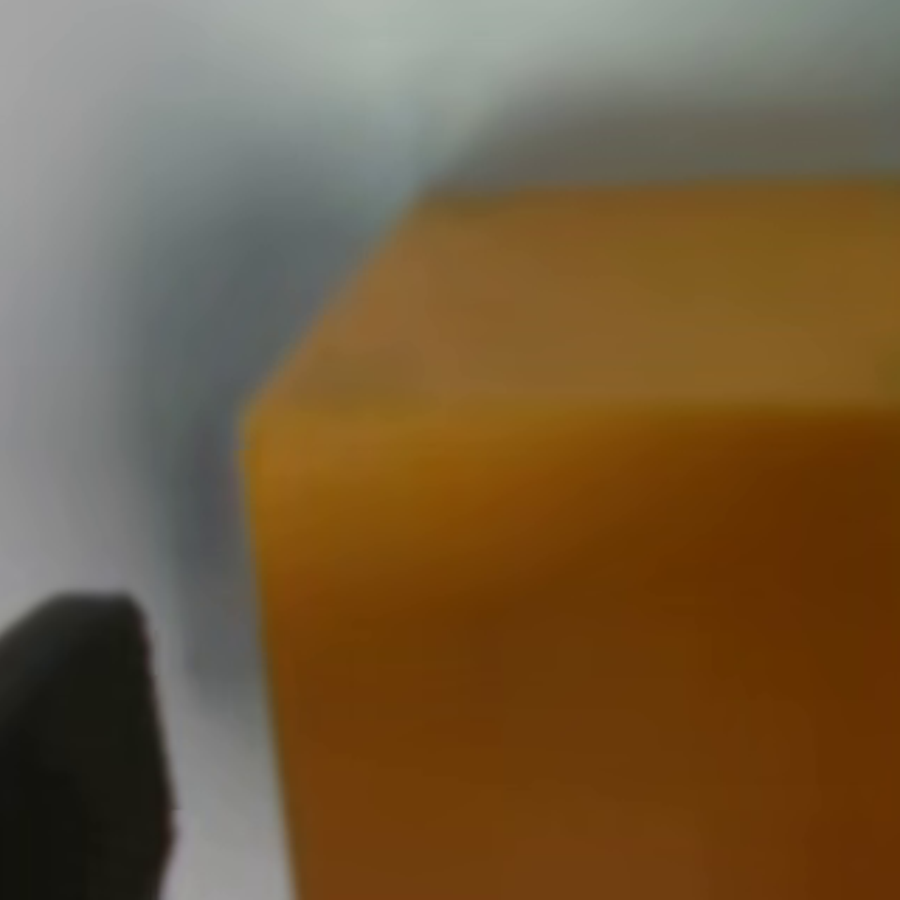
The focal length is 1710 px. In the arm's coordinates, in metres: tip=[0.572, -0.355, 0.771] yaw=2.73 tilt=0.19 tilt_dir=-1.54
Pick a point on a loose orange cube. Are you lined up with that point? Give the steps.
Loose orange cube: pixel (639, 538)
Going straight down, the gripper lands at: (736, 653)
Gap right in the image ~ -0.005 m
Gap up in the image ~ 0.022 m
Image right, in the arm's axes = (cos(yaw), sin(yaw)) = (cos(2.73), sin(2.73)) = (-0.916, 0.400)
Image up, in the arm's axes = (-sin(yaw), cos(yaw)) = (-0.400, -0.916)
Move = gap right * image right + gap up * image up = -0.005 * (-0.916, 0.400) + 0.022 * (-0.400, -0.916) = (-0.004, -0.022) m
New position = tip + move = (0.572, -0.355) + (-0.004, -0.022) = (0.568, -0.377) m
Distance to move = sqrt((-0.004)**2 + (-0.022)**2) = 0.022 m
Lined up (within 0.02 m)? 0.022 >= 0.02, so no
